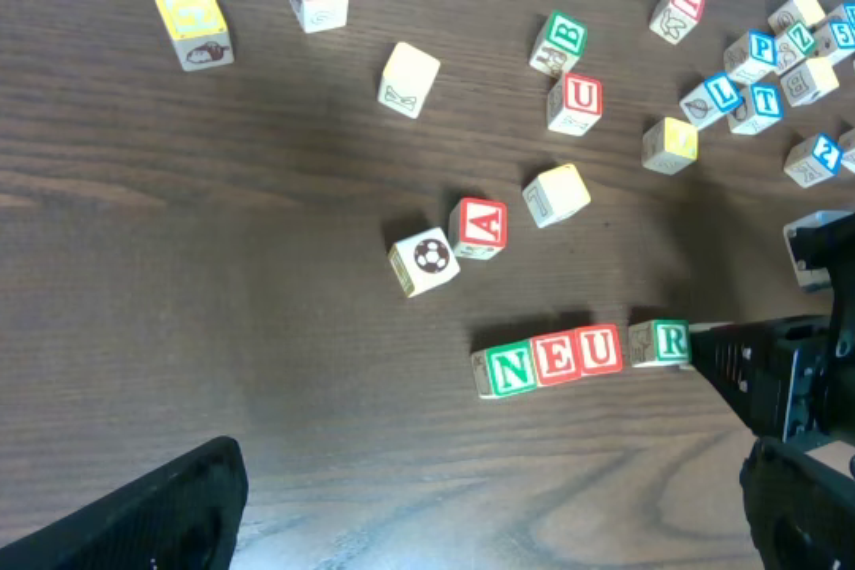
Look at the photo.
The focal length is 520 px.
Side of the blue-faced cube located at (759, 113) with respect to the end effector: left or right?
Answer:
right
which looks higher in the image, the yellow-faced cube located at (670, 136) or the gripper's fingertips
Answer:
the yellow-faced cube located at (670, 136)
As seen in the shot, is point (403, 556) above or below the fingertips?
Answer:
below
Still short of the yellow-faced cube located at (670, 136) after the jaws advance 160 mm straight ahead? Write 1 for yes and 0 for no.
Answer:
1
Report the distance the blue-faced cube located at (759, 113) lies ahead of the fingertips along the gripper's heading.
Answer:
0.375 m
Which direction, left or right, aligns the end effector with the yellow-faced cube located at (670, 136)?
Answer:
right
